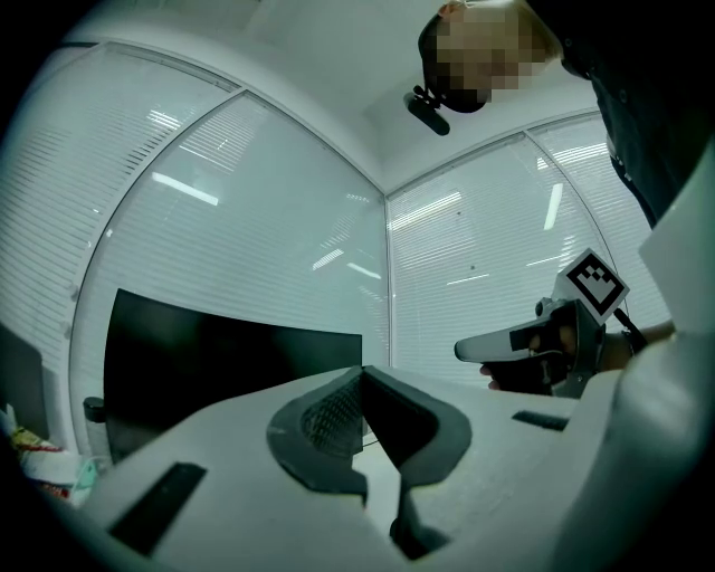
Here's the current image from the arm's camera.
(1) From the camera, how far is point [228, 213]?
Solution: 455 mm
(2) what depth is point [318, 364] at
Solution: 399 mm
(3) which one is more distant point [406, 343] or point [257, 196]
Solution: point [406, 343]
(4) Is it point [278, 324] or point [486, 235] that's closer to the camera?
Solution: point [278, 324]
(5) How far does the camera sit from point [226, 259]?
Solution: 435 mm
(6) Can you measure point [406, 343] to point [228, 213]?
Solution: 983 mm
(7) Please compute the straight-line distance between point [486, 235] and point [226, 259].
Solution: 1103 mm
